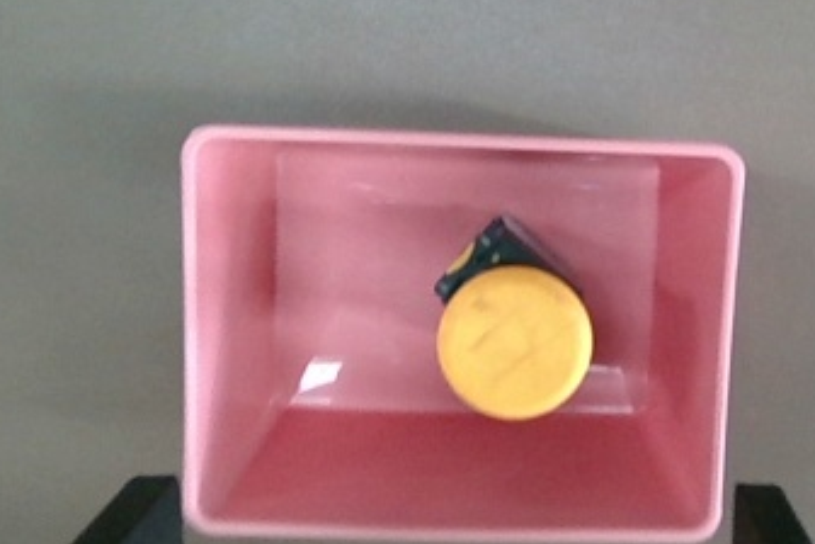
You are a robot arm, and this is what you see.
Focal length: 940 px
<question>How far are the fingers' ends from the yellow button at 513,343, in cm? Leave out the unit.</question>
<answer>7.1</answer>
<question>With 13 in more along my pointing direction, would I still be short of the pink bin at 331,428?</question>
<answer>No</answer>
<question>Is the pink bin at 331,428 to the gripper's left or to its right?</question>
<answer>left</answer>
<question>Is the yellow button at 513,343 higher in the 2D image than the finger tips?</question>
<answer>Yes</answer>
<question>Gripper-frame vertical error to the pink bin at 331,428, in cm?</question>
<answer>down 4.2</answer>
